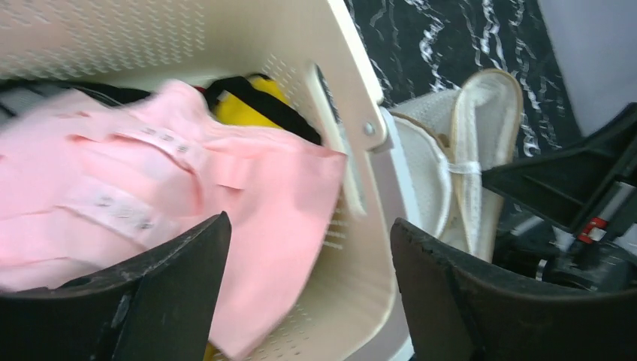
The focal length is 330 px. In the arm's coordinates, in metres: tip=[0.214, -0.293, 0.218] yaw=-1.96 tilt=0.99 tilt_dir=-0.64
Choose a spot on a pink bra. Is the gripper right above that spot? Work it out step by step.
Pink bra: at (118, 174)
Spot straight below the gripper: (270, 219)
Error right in the picture ~ -0.088 m
Error up in the picture ~ 0.024 m
Picture right, in the arm's axes = (cos(yaw), sin(yaw)) = (cos(-1.96), sin(-1.96)) = (-0.379, -0.925)
Picture up, in the arm's axes = (-sin(yaw), cos(yaw)) = (0.925, -0.379)
Move = error right * picture right + error up * picture up = -0.088 * (-0.379, -0.925) + 0.024 * (0.925, -0.379) = (0.056, 0.072) m
New position = tip + move = (0.214, -0.293) + (0.056, 0.072) = (0.270, -0.221) m
Distance to move = sqrt(0.056**2 + 0.072**2) = 0.091 m
Lined up (within 0.02 m)? 0.091 >= 0.02, so no
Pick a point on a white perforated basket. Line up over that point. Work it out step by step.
White perforated basket: at (134, 43)
Spot straight below the gripper: (270, 219)
Error right in the picture ~ -0.096 m
Error up in the picture ~ 0.130 m
Picture right, in the arm's axes = (cos(yaw), sin(yaw)) = (cos(-1.96), sin(-1.96)) = (-0.379, -0.925)
Picture up, in the arm's axes = (-sin(yaw), cos(yaw)) = (0.925, -0.379)
Move = error right * picture right + error up * picture up = -0.096 * (-0.379, -0.925) + 0.130 * (0.925, -0.379) = (0.157, 0.040) m
New position = tip + move = (0.214, -0.293) + (0.157, 0.040) = (0.371, -0.253) m
Distance to move = sqrt(0.157**2 + 0.040**2) = 0.162 m
Lined up before the move (within 0.02 m)? 0.162 >= 0.02, so no
